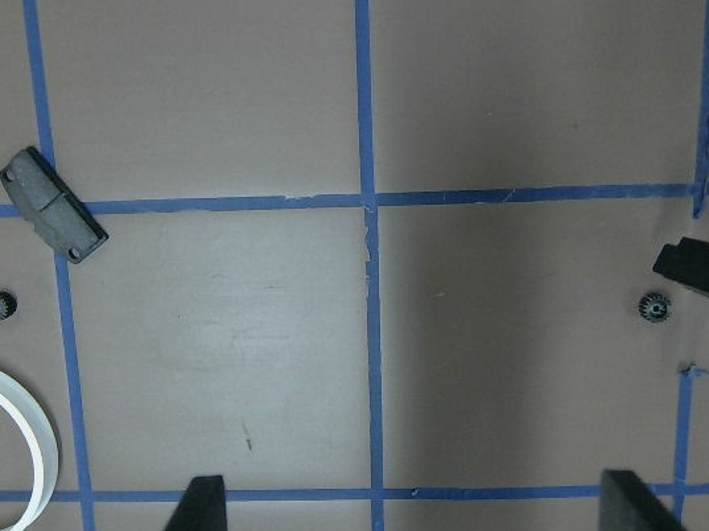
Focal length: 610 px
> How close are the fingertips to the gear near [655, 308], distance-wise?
Approximately 367 millimeters.
